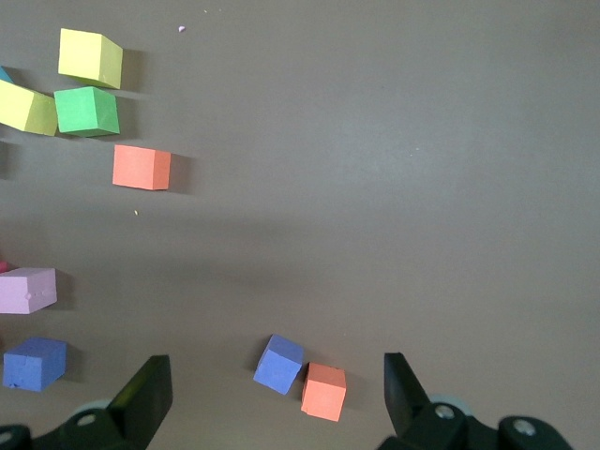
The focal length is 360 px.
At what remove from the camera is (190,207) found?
1.963 ft

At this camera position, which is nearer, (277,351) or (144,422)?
(144,422)

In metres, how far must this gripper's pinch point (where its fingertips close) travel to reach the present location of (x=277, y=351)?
0.436

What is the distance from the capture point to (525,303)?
59.7 centimetres

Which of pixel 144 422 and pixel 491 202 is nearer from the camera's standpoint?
pixel 144 422

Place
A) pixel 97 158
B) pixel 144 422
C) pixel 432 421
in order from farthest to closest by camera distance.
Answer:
pixel 97 158 > pixel 144 422 > pixel 432 421

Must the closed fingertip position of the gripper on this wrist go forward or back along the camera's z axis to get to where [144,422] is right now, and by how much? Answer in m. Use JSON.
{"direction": "back", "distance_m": 0.039}

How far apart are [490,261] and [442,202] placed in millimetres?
126

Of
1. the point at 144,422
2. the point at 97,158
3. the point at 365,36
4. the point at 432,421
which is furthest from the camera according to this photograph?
the point at 97,158

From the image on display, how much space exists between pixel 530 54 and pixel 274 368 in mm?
625

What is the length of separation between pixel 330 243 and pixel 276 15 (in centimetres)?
36.6

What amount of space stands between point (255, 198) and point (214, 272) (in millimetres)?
144

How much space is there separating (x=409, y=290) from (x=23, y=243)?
661mm

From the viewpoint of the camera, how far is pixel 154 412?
13.2 centimetres

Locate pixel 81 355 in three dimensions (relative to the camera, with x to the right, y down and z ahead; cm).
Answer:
(-39.3, 23.0, 63.9)

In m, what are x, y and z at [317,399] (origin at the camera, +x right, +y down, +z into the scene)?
(0.024, 0.275, 0.574)

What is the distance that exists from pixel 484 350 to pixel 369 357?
0.193m

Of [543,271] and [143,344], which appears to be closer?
[543,271]

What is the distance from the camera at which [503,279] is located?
23.36 inches

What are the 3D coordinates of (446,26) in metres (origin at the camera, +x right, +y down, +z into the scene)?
(0.221, -0.305, 0.548)

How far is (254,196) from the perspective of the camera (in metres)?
0.592

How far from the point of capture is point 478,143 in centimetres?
56.8

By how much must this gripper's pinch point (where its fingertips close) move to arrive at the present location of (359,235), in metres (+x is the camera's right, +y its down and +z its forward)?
(0.105, -0.045, 0.430)

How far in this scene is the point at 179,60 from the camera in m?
0.570

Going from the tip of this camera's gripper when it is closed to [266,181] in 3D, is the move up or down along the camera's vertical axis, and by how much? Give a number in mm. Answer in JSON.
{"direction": "up", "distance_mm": 133}

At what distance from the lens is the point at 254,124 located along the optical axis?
57.8cm

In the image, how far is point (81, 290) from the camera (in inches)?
24.56
